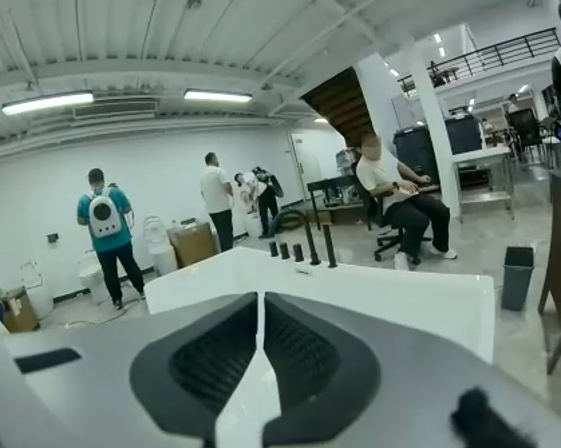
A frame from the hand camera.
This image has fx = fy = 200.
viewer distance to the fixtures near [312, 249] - 95 cm
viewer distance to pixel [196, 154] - 383 cm
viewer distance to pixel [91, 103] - 183 cm
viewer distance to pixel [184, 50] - 179 cm
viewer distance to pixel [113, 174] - 280 cm
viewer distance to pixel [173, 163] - 353 cm
